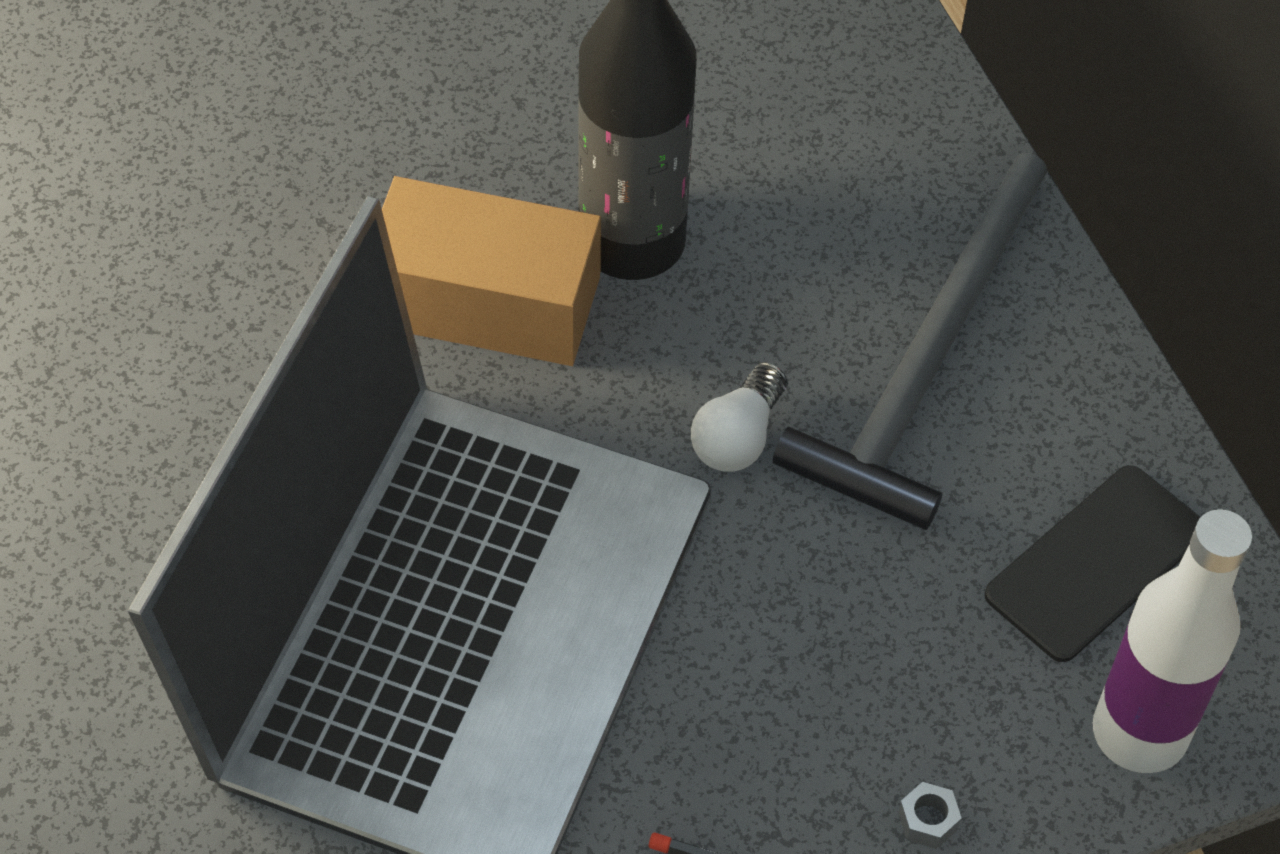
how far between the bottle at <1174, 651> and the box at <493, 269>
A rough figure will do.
Roughly 0.5 m
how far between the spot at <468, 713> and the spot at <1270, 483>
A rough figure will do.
Roughly 0.9 m
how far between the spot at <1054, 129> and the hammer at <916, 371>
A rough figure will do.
Roughly 0.7 m
